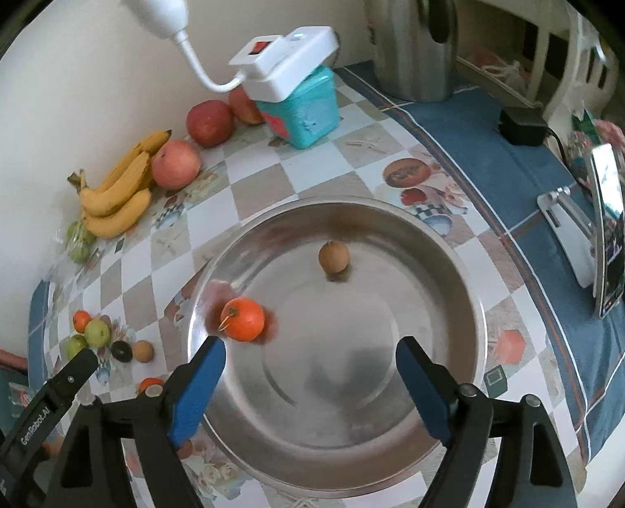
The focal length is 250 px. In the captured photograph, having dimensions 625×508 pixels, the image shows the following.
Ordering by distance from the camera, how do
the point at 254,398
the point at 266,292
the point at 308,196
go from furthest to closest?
the point at 308,196, the point at 266,292, the point at 254,398

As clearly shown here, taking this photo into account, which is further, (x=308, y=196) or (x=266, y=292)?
(x=308, y=196)

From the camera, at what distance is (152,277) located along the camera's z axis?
266mm

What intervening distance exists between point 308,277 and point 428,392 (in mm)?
157

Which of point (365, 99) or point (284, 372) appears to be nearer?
point (284, 372)

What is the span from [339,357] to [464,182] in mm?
214

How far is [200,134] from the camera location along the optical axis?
1.019ft

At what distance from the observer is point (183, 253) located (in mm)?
267

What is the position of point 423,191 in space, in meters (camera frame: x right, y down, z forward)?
(0.110, -0.064, 0.228)

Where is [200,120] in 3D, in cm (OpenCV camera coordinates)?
(-16.1, -19.7, 30.3)

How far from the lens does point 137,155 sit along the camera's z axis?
30.1 centimetres

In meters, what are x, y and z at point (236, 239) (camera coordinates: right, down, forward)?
(-0.067, -0.013, 0.214)

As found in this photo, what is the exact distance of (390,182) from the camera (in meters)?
0.241

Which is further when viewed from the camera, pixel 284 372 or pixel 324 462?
pixel 284 372

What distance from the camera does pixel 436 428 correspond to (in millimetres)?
60

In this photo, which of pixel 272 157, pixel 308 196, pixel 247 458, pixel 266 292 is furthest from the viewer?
pixel 272 157

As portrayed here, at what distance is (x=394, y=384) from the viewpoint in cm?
16.6

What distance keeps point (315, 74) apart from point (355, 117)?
96 mm

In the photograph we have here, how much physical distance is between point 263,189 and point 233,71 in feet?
0.838

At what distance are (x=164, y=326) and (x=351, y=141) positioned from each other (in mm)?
303

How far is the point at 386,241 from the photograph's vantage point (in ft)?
0.673

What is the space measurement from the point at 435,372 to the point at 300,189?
225mm

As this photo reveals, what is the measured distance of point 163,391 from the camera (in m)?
0.063
